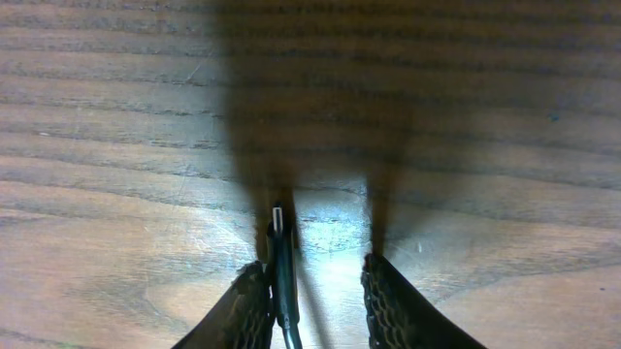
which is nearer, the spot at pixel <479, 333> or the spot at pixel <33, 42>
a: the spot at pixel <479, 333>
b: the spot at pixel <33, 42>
b
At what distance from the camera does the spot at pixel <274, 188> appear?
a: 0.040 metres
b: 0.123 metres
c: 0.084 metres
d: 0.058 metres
c
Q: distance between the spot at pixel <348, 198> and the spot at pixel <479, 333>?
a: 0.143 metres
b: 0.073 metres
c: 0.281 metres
b
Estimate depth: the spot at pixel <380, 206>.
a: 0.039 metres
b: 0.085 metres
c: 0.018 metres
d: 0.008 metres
b
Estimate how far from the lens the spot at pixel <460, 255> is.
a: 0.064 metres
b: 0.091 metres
b
